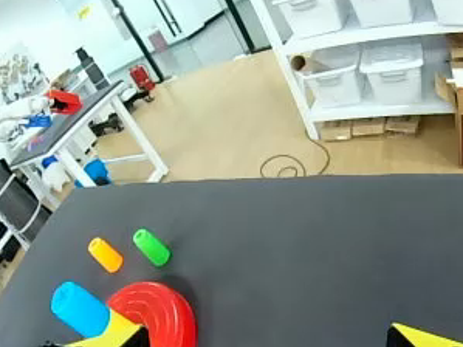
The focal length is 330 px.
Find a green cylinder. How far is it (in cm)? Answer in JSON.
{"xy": [154, 250], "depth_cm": 42.4}
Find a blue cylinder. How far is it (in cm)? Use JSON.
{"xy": [75, 307], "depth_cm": 27.0}
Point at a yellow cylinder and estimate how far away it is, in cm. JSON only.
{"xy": [109, 257], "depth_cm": 46.2}
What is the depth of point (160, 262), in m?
0.435
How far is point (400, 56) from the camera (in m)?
1.369
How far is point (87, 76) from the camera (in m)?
3.201
